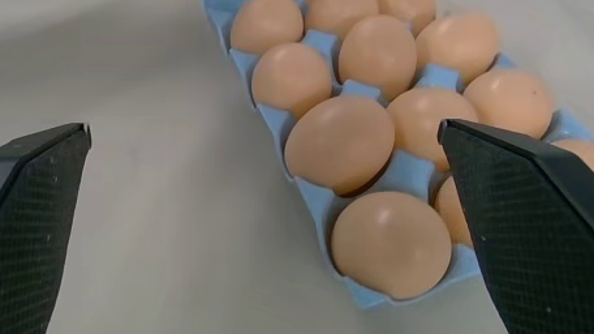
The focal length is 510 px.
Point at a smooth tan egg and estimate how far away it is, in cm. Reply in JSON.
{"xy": [388, 240], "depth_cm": 19.9}
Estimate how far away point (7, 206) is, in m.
0.067
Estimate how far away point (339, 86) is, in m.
0.273
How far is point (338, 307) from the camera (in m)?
0.210
